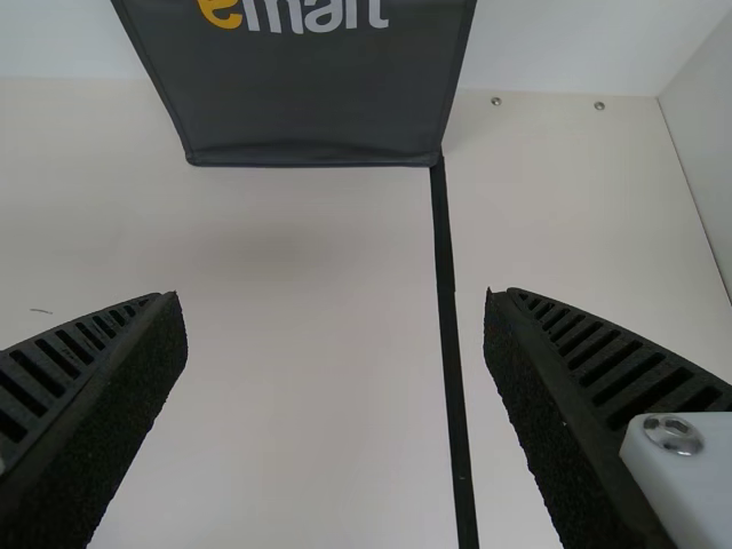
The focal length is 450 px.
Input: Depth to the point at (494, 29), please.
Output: It's roughly 51.7 cm from the lens.
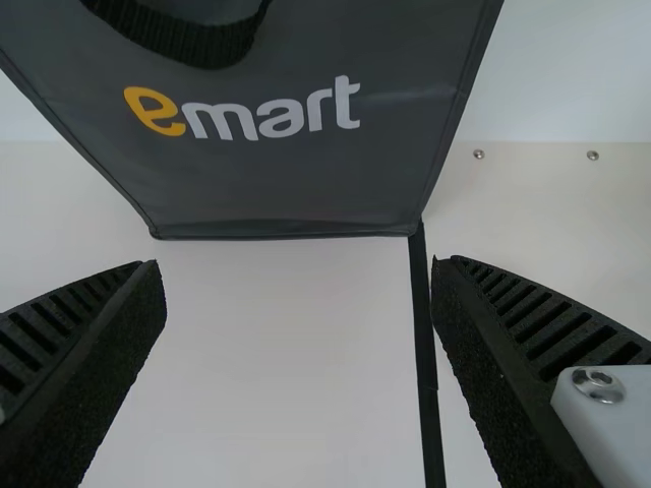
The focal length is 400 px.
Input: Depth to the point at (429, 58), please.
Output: It's roughly 22.7 cm from the lens.
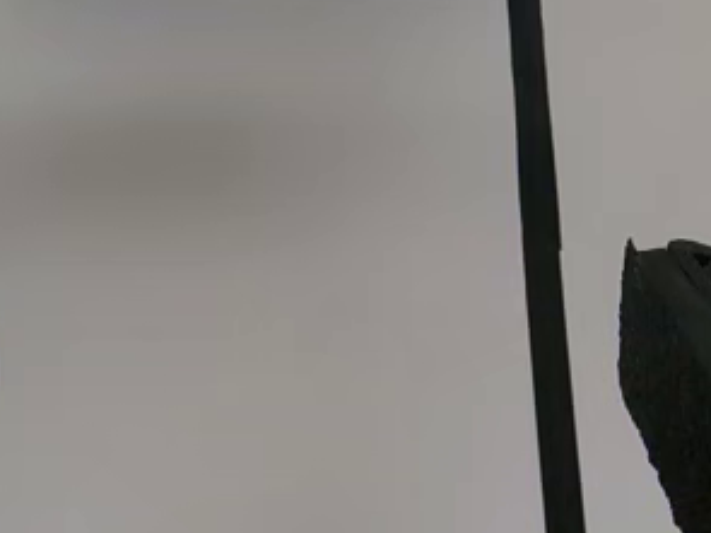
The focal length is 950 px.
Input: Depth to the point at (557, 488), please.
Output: It's roughly 42.9 cm from the lens.
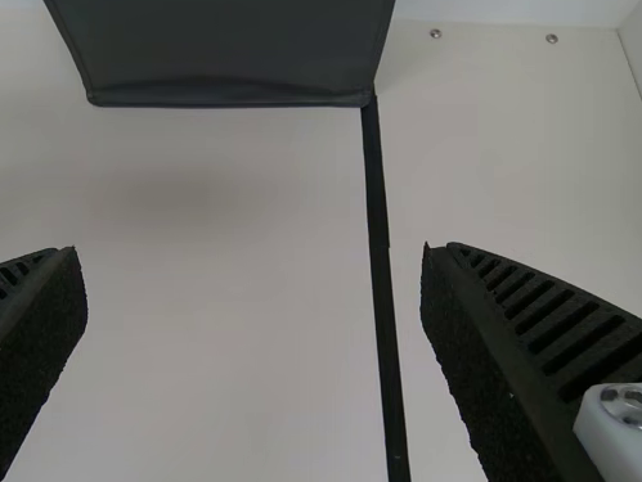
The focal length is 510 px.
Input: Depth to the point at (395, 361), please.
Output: It's roughly 43.7 cm from the lens.
